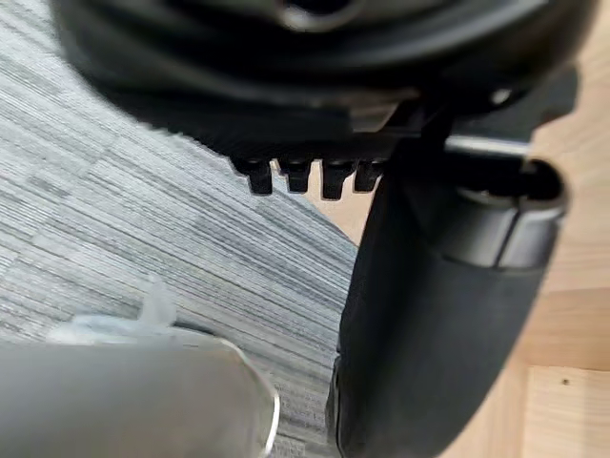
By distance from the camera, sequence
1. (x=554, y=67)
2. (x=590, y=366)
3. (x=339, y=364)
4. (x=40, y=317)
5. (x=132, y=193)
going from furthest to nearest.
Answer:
(x=590, y=366) > (x=132, y=193) > (x=40, y=317) > (x=339, y=364) > (x=554, y=67)

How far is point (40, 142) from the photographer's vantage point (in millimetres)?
385

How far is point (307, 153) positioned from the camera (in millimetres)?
71

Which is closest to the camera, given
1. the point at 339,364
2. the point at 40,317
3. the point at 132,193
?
the point at 339,364

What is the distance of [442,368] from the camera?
0.050 meters

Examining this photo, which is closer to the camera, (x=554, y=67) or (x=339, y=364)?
(x=554, y=67)

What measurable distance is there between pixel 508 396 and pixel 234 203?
0.654 metres

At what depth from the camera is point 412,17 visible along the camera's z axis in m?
0.037

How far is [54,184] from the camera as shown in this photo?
383 millimetres

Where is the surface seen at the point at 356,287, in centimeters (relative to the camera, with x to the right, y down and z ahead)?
(0.9, 1.0, 6.4)

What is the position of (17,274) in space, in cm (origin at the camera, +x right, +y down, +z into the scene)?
(-36.9, 3.8, 34.7)

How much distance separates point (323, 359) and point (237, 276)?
21.4 centimetres

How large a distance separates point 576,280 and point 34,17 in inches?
32.80

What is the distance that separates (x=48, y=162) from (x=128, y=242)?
145 mm

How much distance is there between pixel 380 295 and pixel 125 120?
0.533 m

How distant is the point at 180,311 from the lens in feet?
1.387

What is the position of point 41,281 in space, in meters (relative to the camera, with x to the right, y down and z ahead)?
(-0.347, 0.049, 0.357)

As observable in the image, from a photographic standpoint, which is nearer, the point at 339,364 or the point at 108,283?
the point at 339,364

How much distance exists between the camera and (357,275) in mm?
65

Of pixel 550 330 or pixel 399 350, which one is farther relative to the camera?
pixel 550 330

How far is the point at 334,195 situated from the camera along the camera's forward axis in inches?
6.40

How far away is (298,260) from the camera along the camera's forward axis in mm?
529

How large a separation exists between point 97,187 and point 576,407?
867 mm
